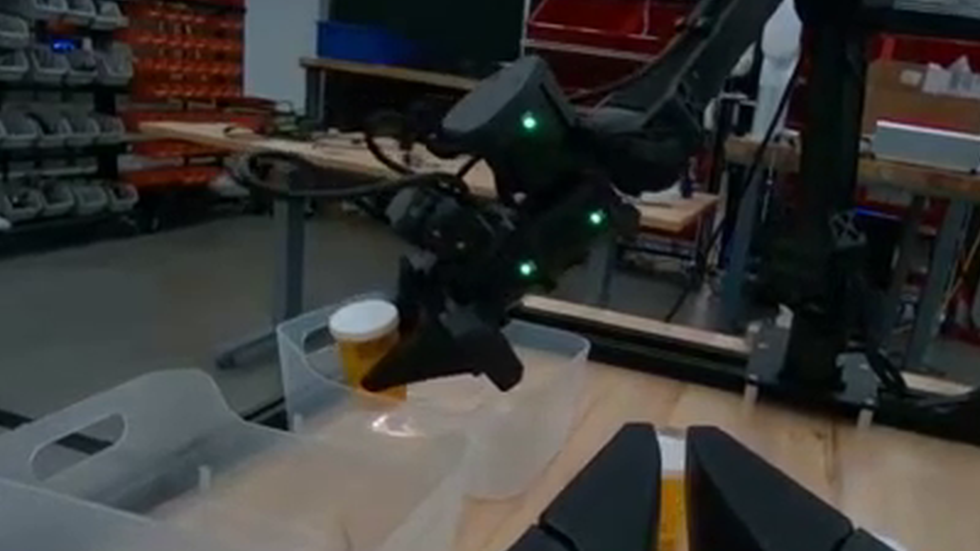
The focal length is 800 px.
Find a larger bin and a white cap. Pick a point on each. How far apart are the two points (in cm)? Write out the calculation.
Larger bin: at (518, 422), depth ≈ 53.4 cm
White cap: at (366, 319), depth ≈ 53.2 cm
Offset across the image ≈ 12.3 cm
Depth offset = 53.4 - 53.2 = 0.2 cm
Straight-line distance = sqrt(offset across the image^2 + depth offset^2) = sqrt(12.3^2 + 0.2^2) = 12.3 cm
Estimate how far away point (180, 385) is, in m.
0.453
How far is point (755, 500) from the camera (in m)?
0.081
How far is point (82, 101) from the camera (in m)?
3.750
